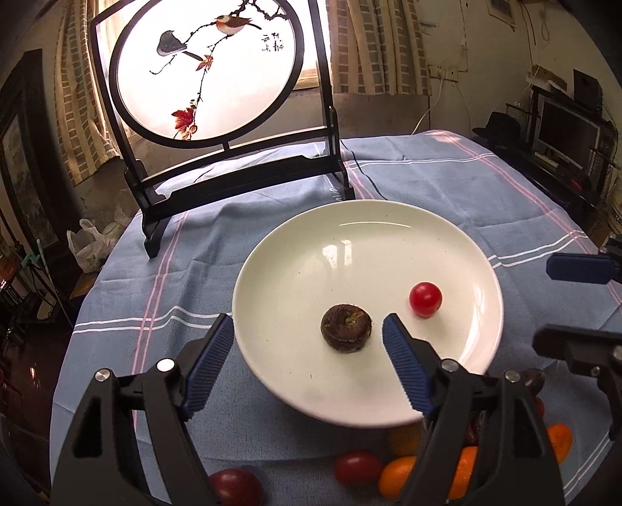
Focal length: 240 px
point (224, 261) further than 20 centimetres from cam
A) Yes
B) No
A
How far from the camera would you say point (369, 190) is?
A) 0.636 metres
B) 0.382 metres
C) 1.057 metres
B
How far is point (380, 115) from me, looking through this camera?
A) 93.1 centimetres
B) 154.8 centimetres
A
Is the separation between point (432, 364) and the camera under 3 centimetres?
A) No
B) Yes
A
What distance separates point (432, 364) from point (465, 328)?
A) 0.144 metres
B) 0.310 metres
A
